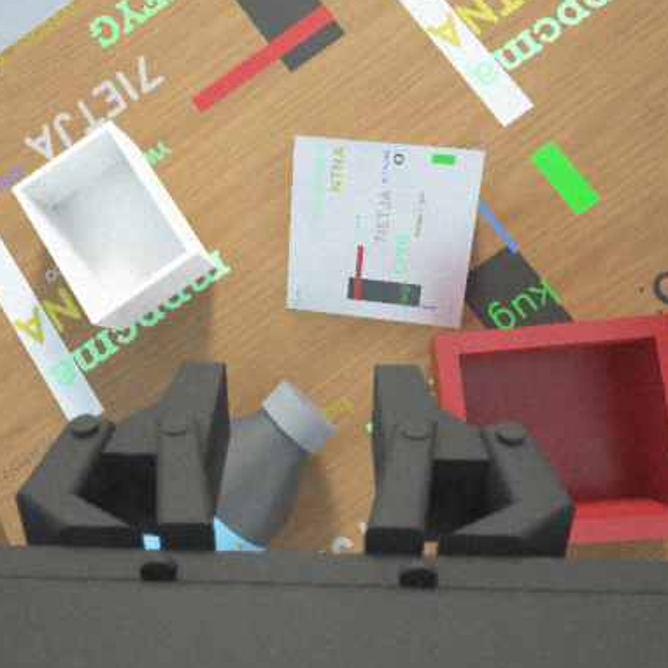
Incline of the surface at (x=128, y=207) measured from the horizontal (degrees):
0°
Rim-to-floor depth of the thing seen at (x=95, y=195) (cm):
3.1 cm
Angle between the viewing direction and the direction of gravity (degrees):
6°
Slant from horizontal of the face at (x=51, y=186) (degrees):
90°
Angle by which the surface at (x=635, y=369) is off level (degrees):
90°
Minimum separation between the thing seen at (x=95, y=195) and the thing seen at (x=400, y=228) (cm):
3.6 cm
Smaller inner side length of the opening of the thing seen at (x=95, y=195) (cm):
4.8 cm
